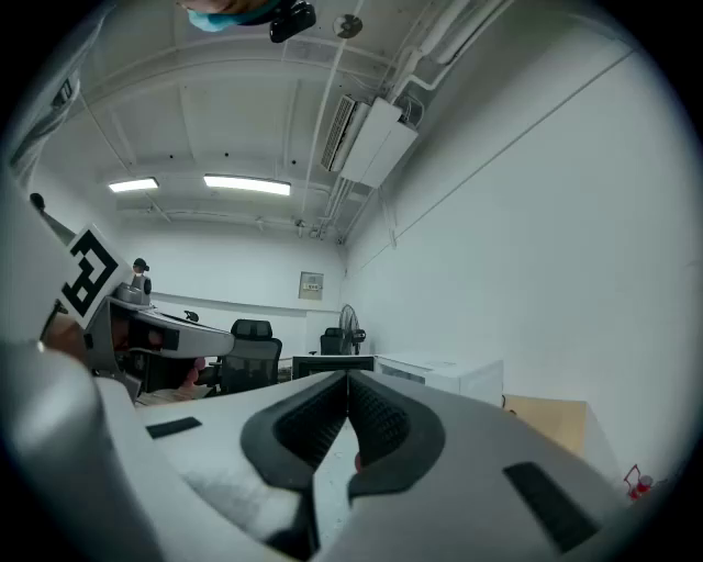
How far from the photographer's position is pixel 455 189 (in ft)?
3.472

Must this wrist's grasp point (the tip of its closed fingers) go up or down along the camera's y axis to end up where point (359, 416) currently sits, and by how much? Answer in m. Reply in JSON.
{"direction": "down", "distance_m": 0.030}

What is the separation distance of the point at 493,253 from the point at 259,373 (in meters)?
1.879

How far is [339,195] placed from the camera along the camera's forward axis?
2.311m

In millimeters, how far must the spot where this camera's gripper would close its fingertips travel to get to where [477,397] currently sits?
460

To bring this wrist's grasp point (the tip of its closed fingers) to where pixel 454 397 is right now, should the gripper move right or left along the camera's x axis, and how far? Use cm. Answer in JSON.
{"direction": "right", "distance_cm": 5.7}

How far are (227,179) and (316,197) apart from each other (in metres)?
1.353

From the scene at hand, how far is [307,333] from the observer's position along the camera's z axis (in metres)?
2.836

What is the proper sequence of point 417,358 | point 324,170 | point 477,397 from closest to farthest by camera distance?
point 477,397 → point 417,358 → point 324,170

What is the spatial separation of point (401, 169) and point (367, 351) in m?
2.362

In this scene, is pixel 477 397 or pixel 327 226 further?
pixel 327 226

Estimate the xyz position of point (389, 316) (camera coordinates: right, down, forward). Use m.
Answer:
(0.394, 0.333, 1.731)

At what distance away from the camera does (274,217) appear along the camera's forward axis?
2.680 metres

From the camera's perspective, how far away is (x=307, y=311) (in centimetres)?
291.7

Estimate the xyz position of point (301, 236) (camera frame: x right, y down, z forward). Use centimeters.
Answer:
(-99.9, -96.3, 311.0)

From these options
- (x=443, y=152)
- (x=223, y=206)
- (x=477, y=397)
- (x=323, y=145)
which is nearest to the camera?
(x=477, y=397)

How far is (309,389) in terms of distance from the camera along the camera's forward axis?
81mm

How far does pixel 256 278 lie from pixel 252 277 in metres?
0.084

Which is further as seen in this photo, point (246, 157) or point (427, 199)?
point (246, 157)

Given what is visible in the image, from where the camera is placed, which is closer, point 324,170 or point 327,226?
point 324,170

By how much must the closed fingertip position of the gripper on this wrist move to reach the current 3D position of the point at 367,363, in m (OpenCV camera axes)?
(0.071, 0.280, 0.560)

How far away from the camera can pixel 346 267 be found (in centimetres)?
324.2

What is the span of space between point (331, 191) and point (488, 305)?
8.098 ft

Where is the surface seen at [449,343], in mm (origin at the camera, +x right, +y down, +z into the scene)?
(664, 393, 1009)

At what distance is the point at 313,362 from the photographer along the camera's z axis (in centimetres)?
62.7

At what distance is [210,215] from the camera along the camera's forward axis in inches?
93.45

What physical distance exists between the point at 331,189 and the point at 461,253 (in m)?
2.107
